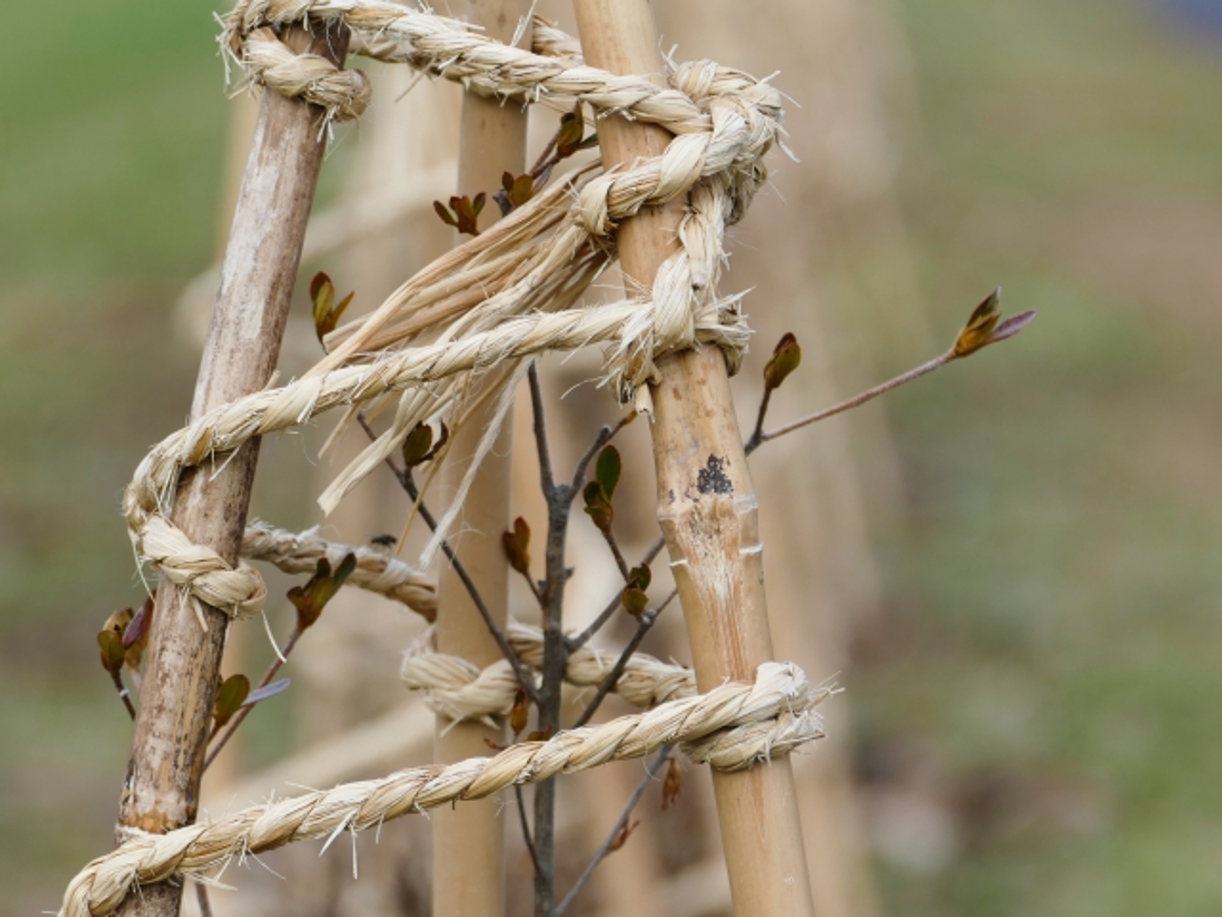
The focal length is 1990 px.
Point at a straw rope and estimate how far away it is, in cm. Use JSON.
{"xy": [499, 679], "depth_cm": 58.0}
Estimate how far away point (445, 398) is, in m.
0.52
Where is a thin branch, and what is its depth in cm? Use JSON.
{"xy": [461, 572], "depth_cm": 55.1}
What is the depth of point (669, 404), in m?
0.49
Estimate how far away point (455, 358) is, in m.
0.48
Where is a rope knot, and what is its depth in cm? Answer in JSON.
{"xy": [304, 75], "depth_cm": 50.8}
